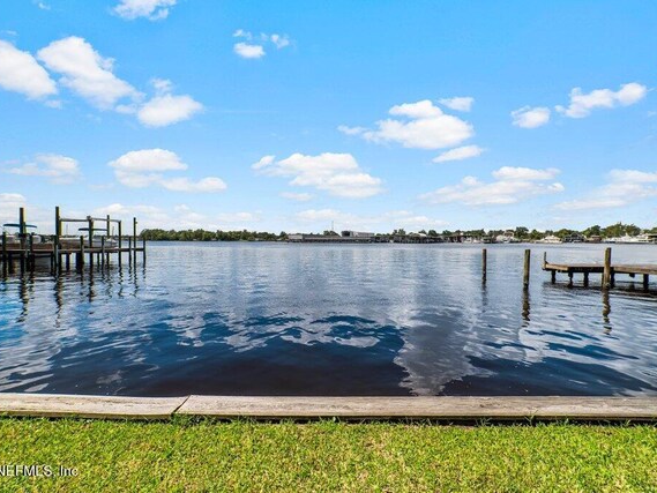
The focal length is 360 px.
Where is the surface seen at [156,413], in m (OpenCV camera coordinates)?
(-2.81, 2.74, 5.71)

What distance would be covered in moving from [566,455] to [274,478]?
13.2ft

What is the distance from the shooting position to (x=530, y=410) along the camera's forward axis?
6.11m

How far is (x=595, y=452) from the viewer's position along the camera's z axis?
514 centimetres

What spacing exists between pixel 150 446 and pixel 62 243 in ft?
181

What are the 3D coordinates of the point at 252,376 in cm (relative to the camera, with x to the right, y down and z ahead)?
(-219, 375, 1014)

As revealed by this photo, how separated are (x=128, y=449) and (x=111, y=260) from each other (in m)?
71.5

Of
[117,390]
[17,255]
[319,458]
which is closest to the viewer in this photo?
[319,458]

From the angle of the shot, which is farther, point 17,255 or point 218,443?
point 17,255

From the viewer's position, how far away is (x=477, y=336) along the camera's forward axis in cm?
1504

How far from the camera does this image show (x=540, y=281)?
37.4 meters

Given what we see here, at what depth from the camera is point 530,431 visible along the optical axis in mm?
5623

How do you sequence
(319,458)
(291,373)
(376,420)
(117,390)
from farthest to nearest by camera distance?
(291,373)
(117,390)
(376,420)
(319,458)

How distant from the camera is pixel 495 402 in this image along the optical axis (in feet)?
21.1

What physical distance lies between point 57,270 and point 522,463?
1868 inches

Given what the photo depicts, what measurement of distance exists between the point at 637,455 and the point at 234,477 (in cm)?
547

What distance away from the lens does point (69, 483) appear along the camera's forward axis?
14.0 ft

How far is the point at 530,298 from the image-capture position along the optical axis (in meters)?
25.8

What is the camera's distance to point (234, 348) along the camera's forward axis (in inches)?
503

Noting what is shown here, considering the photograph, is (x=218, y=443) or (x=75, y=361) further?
(x=75, y=361)

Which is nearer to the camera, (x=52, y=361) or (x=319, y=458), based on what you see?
(x=319, y=458)

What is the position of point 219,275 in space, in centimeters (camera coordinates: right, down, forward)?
(-1198, 323, 3885)

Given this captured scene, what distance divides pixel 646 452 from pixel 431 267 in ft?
164
